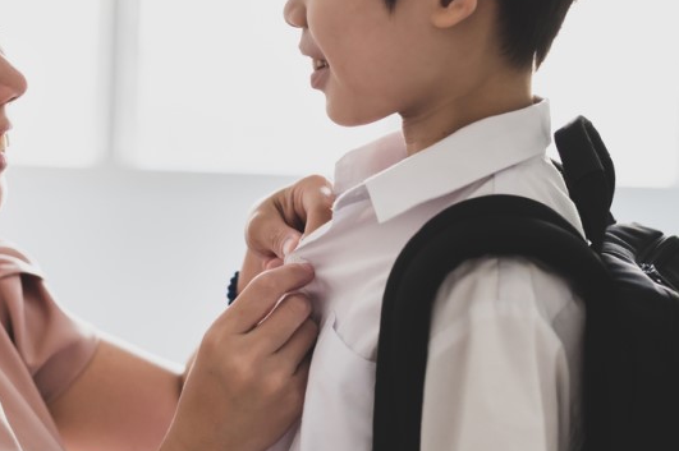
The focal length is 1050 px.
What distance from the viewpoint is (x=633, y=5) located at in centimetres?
402

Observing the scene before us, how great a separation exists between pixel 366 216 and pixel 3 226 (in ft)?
10.8

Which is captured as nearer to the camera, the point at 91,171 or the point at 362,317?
the point at 362,317

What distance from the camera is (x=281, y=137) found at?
4.06m

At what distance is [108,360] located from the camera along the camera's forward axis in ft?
4.68

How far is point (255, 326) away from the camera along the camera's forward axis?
0.95 metres

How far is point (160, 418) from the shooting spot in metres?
1.40

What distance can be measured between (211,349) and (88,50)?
10.7 ft

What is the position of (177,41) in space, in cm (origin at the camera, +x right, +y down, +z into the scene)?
(-63, -72, 400)

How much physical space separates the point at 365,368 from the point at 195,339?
10.8 feet

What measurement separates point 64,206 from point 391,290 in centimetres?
339

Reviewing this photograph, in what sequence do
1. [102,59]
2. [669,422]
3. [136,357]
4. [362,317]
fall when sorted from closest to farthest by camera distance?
[669,422] → [362,317] → [136,357] → [102,59]

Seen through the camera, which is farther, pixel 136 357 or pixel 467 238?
pixel 136 357

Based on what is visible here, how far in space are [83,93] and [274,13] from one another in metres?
0.82

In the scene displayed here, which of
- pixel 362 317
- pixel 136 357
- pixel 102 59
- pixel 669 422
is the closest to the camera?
pixel 669 422

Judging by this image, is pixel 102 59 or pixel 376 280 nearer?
pixel 376 280

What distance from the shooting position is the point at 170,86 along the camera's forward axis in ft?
13.2

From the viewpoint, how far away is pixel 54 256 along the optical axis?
3.99 metres

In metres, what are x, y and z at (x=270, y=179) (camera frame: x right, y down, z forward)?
(-0.26, -0.17, 3.96)

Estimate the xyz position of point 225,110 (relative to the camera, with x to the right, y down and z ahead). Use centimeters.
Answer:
(-45, -45, 406)

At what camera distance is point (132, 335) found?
13.2 ft

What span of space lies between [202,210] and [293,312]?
3068mm

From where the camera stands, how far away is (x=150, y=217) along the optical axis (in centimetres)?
398
